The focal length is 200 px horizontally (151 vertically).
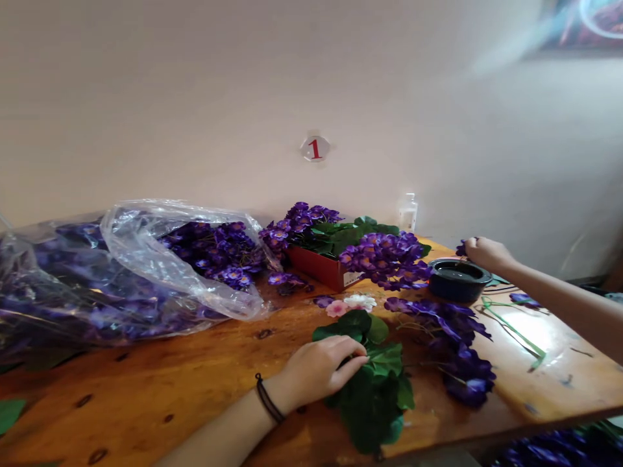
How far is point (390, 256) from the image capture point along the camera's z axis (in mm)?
362

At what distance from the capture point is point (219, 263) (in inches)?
22.97

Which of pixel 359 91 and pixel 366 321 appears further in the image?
pixel 359 91

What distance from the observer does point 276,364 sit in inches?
12.55

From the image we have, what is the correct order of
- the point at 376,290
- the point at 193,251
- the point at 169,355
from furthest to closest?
the point at 193,251, the point at 376,290, the point at 169,355

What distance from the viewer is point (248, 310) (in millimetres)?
363

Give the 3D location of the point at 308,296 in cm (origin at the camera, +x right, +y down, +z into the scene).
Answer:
(-0.8, 20.2, 49.1)

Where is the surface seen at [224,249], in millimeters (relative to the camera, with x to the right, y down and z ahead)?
(-262, 64, 609)

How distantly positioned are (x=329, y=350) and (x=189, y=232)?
55.6 cm

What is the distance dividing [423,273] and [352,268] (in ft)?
0.407

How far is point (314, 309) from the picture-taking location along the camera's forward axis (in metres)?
0.438

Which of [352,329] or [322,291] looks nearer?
[352,329]

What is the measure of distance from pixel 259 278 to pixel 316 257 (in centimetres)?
19.2

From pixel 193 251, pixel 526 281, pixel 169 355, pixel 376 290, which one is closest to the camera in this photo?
pixel 526 281

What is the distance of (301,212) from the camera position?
591mm

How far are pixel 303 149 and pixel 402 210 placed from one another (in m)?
0.482

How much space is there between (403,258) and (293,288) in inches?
11.27

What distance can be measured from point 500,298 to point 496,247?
7.16 inches

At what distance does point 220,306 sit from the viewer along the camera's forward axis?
1.123ft

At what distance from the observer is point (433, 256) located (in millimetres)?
654

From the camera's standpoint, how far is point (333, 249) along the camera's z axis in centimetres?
52.0

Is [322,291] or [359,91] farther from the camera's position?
[359,91]

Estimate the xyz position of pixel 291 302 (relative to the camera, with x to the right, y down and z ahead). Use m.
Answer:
(-0.046, 0.212, 0.467)
